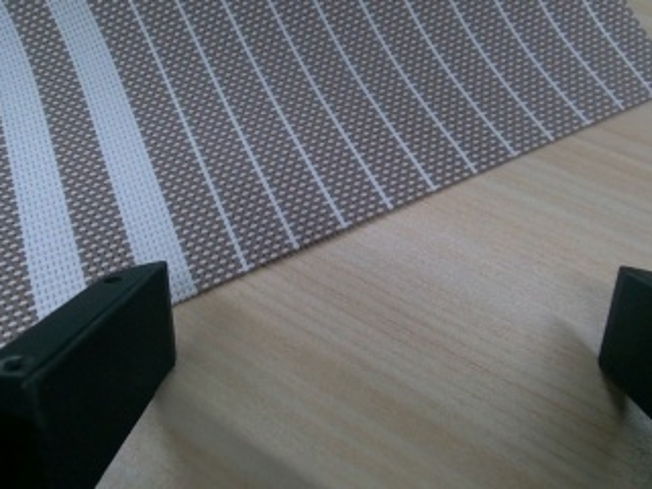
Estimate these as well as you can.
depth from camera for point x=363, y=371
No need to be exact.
Estimated at 0.09 m.

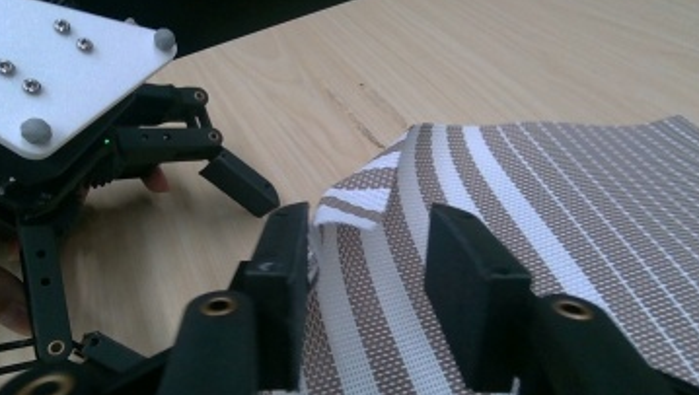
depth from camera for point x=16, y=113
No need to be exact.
Estimated at 0.11 m.

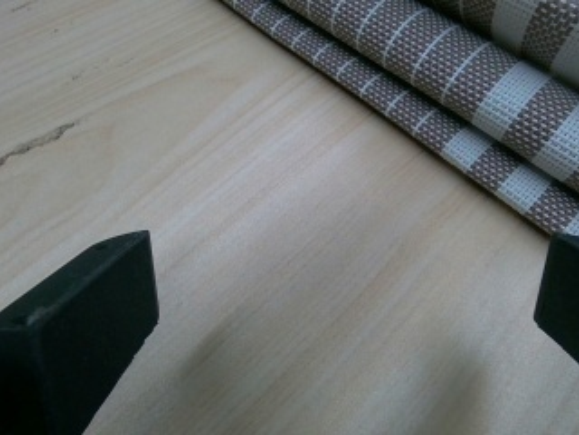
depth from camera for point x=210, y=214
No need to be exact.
Estimated at 0.13 m.

